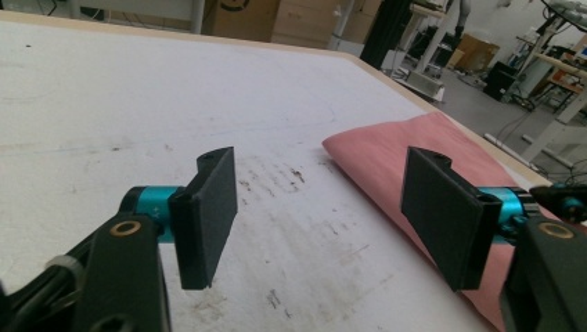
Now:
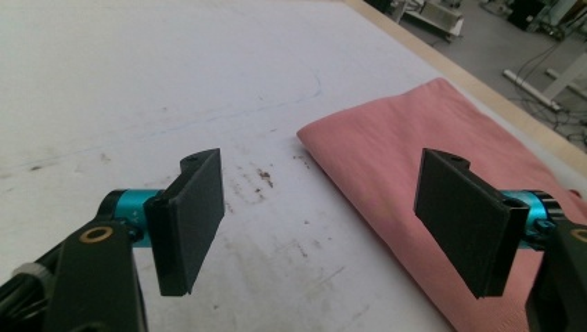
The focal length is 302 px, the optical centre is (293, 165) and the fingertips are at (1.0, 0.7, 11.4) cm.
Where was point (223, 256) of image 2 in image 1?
[270, 226]
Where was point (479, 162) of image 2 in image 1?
[473, 171]
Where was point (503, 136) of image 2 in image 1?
[490, 160]
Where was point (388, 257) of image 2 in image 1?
[404, 242]
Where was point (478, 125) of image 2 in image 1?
[470, 148]
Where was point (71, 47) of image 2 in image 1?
[133, 69]
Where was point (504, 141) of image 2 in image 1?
[492, 164]
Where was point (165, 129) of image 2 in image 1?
[213, 133]
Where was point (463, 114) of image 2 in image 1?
[457, 138]
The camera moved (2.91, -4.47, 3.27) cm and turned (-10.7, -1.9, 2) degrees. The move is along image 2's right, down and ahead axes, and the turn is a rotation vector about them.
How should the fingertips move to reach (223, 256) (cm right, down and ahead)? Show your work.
Match in image 1: (270, 226)
Lens distortion: small
Without the rotation = (270, 226) rotated by (10.7, 1.9, -2) degrees = (282, 169)
Disparity in y = 169 - 256 = -87 px
Pixels from centre = 169 - 165 = 4 px
Depth = (focal length * move down - pixels from centre * move ahead) / disparity = (302 * (-4.47) - 4 * 3.27) / (-87) = (-1349.94 - 13.08) / (-87) = -1363.02 / (-87) = 15.7 cm
Right of the camera = (x - centre x) * depth / focal length = (223 - 293) * 15.7 / 302 = -3.6 cm
Down from the camera = (y - centre y) * depth / focal length = (256 - 165) * 15.7 / 302 = 4.7 cm
From the fingertips = (right, down, depth) - fingertips = (-3.6, 4.7, 15.7) - (1.0, 0.7, 11.4) = (-4.6, 4.0, 4.3) cm
Between the fingers? no
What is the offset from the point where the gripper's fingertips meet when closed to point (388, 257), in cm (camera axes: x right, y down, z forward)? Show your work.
Match in image 1: (404, 242)
Lens distortion: small
Without the rotation = (404, 242) rotated by (10.7, 1.9, -2) degrees = (414, 181)
Disparity in y = 181 - 257 = -76 px
Pixels from centre = 181 - 165 = 16 px
Depth = (focal length * move down - pixels from centre * move ahead) / disparity = (302 * (-4.47) - 16 * 3.27) / (-76) = (-1349.94 - 52.32) / (-76) = -1402.26 / (-76) = 18.5 cm
Right of the camera = (x - centre x) * depth / focal length = (388 - 293) * 18.5 / 302 = 5.8 cm
Down from the camera = (y - centre y) * depth / focal length = (257 - 165) * 18.5 / 302 = 5.6 cm
From the fingertips = (right, down, depth) - fingertips = (5.8, 5.6, 18.5) - (1.0, 0.7, 11.4) = (4.8, 4.9, 7.1) cm
Between the fingers? no
